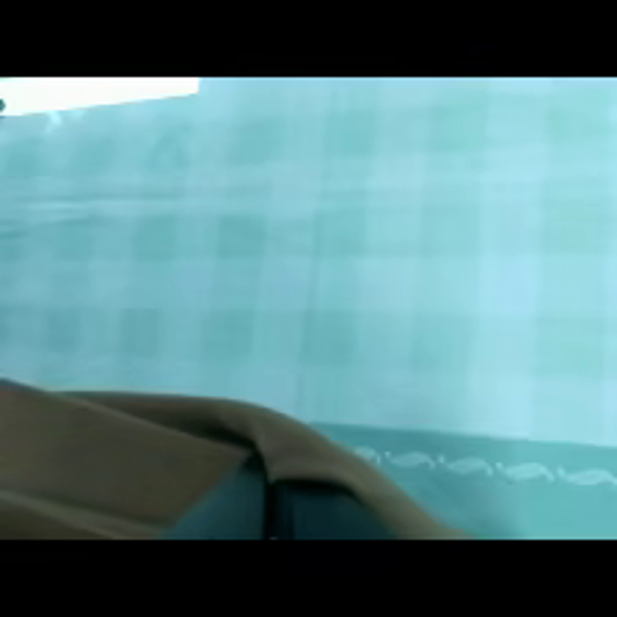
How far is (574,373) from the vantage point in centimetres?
39.4

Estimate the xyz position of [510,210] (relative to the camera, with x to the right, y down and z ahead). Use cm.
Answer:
(16.5, -9.0, 42.8)

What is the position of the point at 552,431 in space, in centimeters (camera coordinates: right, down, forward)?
(17.6, 5.5, 39.2)

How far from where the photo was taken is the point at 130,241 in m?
0.533

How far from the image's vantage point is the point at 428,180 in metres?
0.451

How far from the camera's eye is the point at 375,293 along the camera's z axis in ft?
1.483

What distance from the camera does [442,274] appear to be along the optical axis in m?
0.438

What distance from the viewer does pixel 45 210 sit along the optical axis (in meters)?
0.571

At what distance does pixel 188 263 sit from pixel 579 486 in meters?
0.320

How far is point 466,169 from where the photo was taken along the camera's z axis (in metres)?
0.443

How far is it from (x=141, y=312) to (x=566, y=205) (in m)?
0.323

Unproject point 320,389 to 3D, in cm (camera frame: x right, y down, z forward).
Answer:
(3.8, 3.4, 45.2)

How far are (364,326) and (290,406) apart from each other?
0.258ft

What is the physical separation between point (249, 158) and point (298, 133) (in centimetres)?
4.4

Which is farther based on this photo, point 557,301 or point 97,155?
point 97,155

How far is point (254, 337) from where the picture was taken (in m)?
0.478

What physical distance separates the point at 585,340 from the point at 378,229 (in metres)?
0.156

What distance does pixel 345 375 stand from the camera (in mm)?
448

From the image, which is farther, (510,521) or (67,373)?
(67,373)

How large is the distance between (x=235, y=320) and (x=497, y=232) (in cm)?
19.8

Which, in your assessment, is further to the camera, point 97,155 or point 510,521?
point 97,155
